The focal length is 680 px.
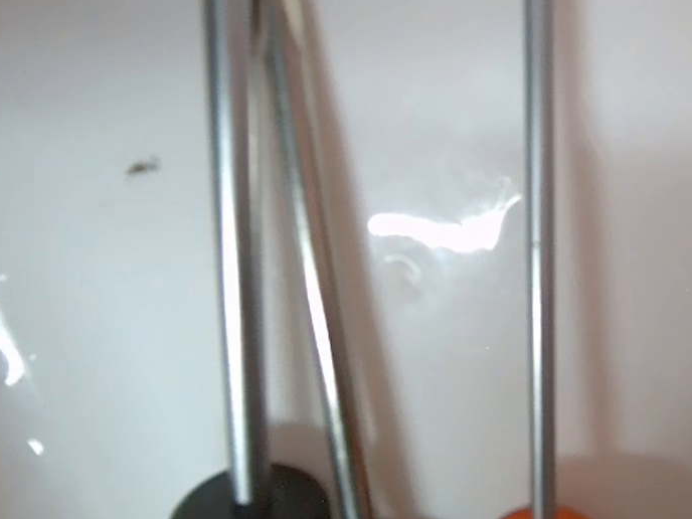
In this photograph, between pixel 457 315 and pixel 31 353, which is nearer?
pixel 457 315

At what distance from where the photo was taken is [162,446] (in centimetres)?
10.5

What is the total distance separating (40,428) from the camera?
109mm

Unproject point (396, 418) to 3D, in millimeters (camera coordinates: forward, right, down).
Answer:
(92, 7, 20)

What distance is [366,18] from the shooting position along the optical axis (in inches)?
2.96

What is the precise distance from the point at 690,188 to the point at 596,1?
0.067ft

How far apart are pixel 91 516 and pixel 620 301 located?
83mm

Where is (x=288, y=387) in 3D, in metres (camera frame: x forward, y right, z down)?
(0.094, -0.006, 0.016)

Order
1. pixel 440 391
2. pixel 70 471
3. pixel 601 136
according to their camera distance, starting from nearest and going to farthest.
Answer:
1. pixel 601 136
2. pixel 440 391
3. pixel 70 471

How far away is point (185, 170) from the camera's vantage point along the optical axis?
0.292 feet

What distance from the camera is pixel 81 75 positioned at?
8.9cm

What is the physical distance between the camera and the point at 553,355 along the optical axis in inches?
3.11

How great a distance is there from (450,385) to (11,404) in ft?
0.196

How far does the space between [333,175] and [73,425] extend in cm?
5.2

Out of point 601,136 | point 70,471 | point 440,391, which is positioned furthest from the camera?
point 70,471

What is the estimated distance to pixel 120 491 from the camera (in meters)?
0.110

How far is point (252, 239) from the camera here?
8.7 cm

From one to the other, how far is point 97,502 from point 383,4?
7.9 cm

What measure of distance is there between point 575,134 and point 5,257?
7.2 centimetres

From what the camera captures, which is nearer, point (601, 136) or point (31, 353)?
point (601, 136)

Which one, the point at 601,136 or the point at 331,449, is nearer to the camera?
the point at 601,136

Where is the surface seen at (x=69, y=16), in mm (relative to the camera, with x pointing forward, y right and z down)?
(87, -27, -24)

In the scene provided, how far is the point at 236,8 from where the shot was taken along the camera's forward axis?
0.258 feet
